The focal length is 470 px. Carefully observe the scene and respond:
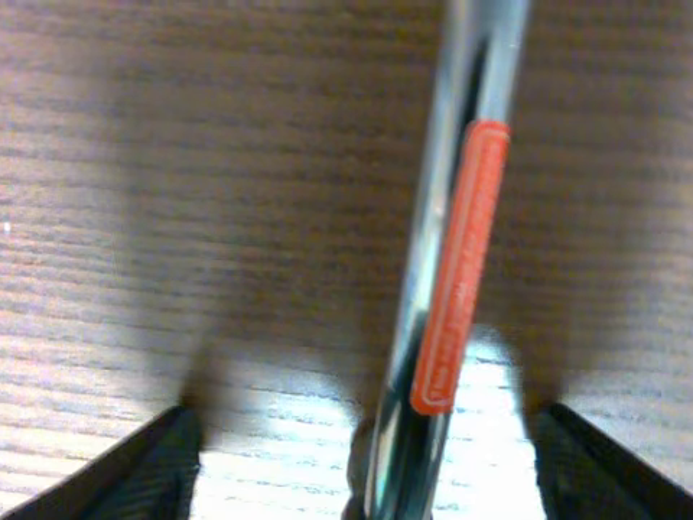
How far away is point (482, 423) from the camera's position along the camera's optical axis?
0.311 feet

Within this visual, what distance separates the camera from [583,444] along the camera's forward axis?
0.072 meters

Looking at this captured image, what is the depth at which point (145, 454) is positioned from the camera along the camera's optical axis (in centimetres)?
7.6

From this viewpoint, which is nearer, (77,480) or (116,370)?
(77,480)

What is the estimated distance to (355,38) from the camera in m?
0.071

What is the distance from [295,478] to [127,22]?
93 millimetres

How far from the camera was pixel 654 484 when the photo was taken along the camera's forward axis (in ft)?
0.194

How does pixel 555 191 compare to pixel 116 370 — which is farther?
pixel 116 370

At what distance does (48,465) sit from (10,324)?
36 mm

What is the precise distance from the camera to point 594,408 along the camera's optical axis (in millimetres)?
91

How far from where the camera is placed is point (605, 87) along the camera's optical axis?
69mm

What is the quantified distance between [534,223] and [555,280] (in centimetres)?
1.2

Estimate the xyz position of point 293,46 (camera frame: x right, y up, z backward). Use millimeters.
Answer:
(-8, 33, -73)

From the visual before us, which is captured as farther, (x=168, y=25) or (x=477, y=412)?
(x=477, y=412)

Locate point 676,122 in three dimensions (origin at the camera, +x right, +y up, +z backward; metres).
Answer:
(0.053, 0.022, -0.070)

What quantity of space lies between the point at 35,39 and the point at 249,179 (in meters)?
0.038

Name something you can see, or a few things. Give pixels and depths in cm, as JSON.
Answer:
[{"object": "orange-red label", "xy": [456, 275], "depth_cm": 5.0}]

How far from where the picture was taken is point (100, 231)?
88 millimetres
